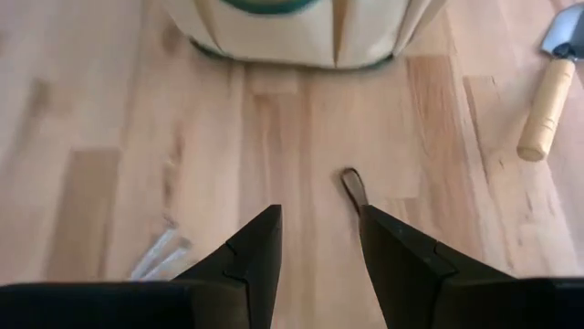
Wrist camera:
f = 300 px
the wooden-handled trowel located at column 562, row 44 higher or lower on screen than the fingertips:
higher
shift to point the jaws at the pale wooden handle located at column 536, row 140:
right by 14.6 centimeters, up by 0.3 centimeters
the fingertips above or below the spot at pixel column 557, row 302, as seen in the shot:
above
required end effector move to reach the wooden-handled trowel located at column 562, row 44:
right by 21.0 centimeters, up by 6.4 centimeters, forward by 16.7 centimeters
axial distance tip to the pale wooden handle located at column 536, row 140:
8.9 centimeters
